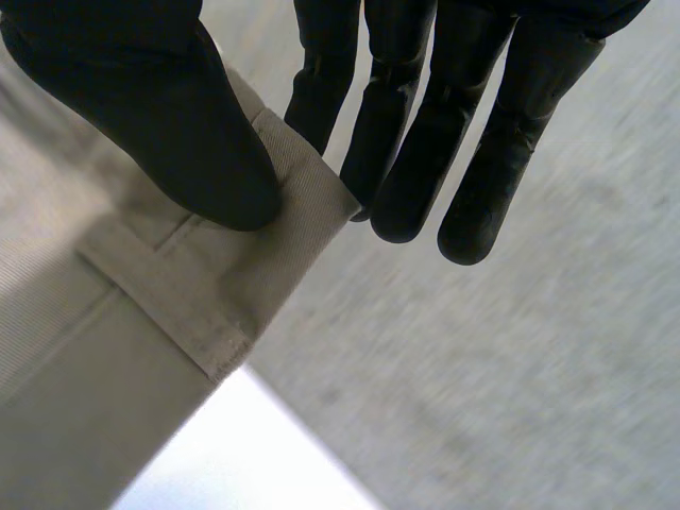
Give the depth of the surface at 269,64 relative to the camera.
From the lens, the surface at 269,64 is about 74.3 cm away.

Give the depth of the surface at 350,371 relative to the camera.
From the lens, the surface at 350,371 is about 66.7 cm away.

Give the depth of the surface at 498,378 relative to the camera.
From the lens, the surface at 498,378 is about 60.7 cm away.

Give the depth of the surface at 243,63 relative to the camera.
From the lens, the surface at 243,63 is about 75.7 cm away.

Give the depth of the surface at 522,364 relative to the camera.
From the lens, the surface at 522,364 is about 60.0 cm away.

